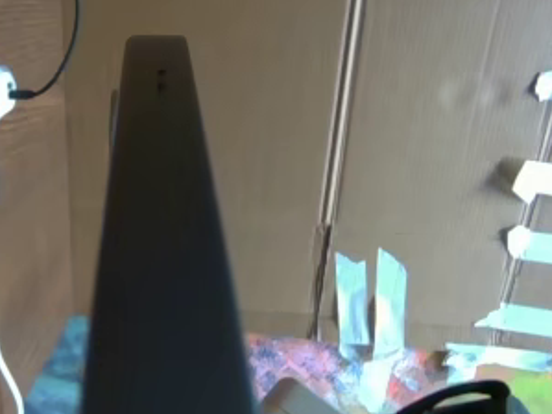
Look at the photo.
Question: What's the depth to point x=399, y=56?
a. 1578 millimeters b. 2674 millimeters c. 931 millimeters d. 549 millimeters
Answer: c.

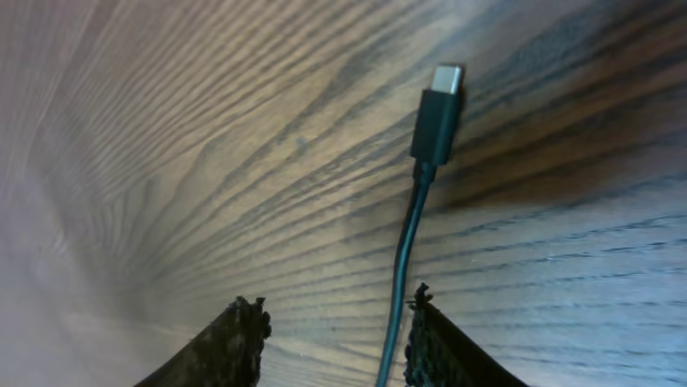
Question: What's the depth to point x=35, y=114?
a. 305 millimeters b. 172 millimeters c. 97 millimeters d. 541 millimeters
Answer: a.

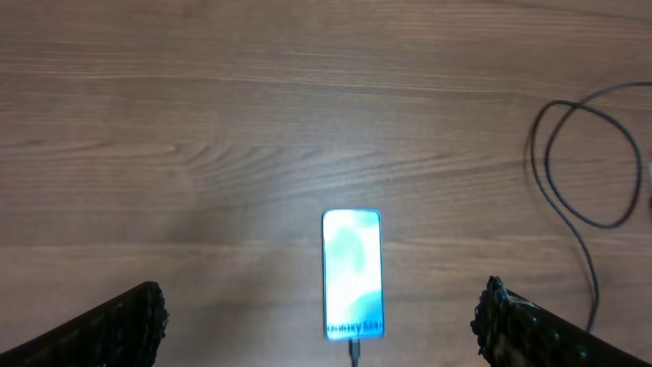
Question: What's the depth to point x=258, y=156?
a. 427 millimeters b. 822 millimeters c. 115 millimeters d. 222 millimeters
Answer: a.

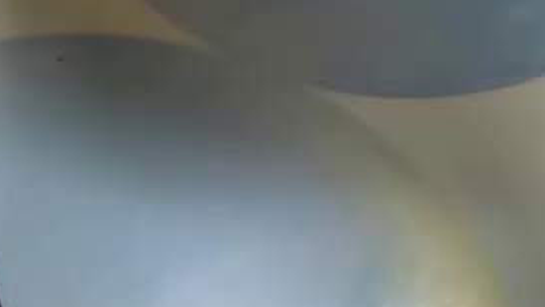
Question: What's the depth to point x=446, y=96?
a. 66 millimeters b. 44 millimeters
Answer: a.

